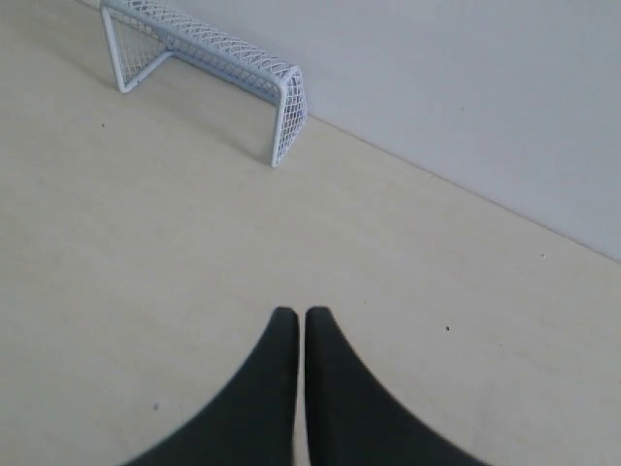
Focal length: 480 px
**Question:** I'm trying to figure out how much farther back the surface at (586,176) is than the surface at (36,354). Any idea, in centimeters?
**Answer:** 6.6 centimetres

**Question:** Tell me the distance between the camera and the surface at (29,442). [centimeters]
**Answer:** 36.1 centimetres

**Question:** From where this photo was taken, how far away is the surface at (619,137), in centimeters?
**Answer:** 41.2 centimetres

